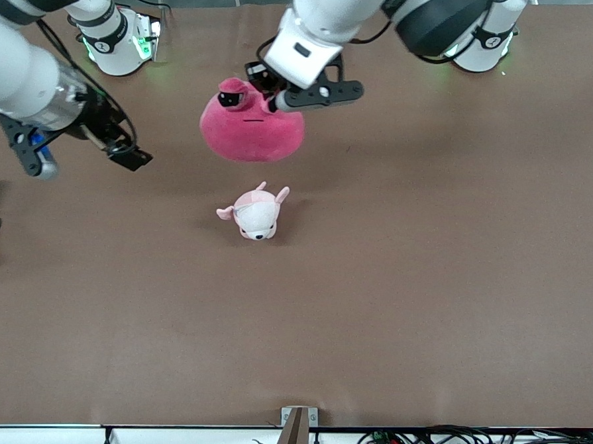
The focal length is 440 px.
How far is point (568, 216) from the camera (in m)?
1.118
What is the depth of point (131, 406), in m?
0.977
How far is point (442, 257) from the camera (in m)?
1.084
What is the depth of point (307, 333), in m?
1.025
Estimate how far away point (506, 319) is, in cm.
102.8
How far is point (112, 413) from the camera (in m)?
0.975
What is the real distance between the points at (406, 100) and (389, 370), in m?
0.731
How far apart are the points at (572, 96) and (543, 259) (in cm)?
50.9
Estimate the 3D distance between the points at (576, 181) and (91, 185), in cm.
129.5
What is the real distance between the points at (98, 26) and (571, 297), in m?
1.357
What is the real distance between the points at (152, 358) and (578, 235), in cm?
108.4
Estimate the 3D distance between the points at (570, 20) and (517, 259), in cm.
80.9
